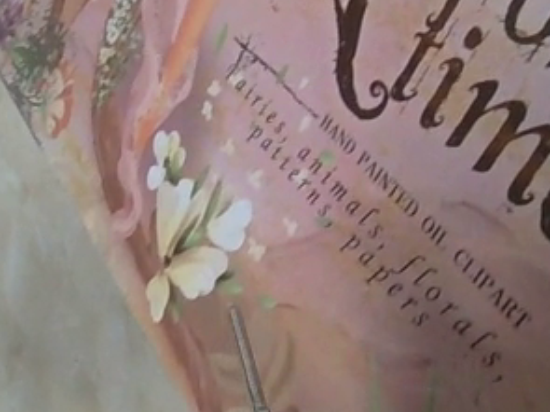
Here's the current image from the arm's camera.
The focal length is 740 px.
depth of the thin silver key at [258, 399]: 11.8 centimetres
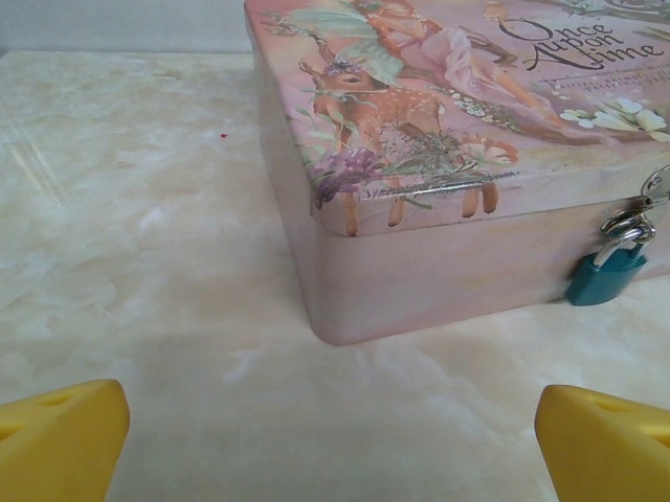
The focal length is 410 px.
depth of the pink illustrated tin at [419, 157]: 12.6 centimetres
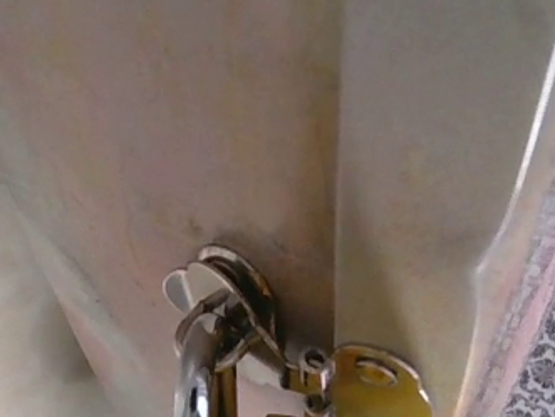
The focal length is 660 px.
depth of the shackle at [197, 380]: 7.5 centimetres
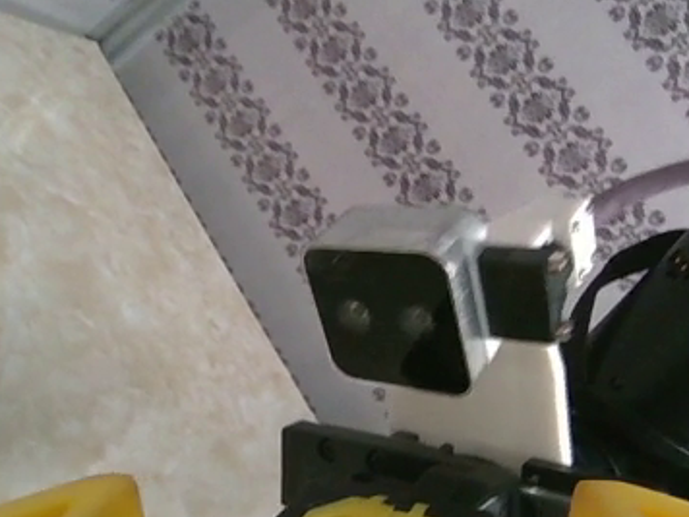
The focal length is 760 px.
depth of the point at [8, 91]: 63.1 centimetres
